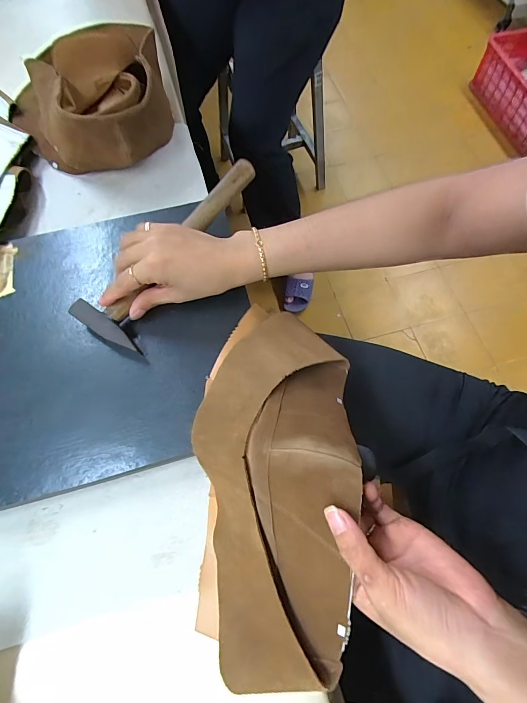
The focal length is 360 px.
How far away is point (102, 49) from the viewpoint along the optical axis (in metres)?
0.455

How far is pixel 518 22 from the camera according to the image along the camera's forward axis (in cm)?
169.4

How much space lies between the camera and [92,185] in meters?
0.491

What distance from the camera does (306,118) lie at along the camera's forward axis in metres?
1.715

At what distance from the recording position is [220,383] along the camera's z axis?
1.072 ft

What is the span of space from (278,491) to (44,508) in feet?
0.752

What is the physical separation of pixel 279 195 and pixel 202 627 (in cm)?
98.1

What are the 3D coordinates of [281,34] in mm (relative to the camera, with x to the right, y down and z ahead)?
(44, -772, 879)

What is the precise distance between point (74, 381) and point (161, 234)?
0.170 meters

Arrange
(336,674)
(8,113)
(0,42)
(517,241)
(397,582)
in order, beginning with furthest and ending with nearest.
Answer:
(0,42)
(8,113)
(517,241)
(336,674)
(397,582)

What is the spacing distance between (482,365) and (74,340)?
3.686 ft

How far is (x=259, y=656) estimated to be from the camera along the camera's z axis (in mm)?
259

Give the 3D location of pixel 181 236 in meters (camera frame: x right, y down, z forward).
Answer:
(-0.077, -0.108, 0.339)

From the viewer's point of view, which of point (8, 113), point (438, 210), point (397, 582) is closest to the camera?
point (397, 582)

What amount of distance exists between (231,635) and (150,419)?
0.190 m

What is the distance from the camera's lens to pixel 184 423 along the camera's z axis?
1.116 ft

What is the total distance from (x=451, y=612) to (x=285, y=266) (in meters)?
0.291

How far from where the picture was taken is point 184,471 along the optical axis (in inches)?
13.52

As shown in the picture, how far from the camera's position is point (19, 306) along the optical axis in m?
0.398

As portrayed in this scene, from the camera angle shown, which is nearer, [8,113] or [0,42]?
[8,113]

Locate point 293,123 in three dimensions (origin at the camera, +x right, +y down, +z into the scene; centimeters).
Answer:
(12.1, -91.1, 143.7)

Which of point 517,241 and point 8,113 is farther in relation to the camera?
point 8,113

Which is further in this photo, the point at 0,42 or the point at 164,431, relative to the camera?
the point at 0,42
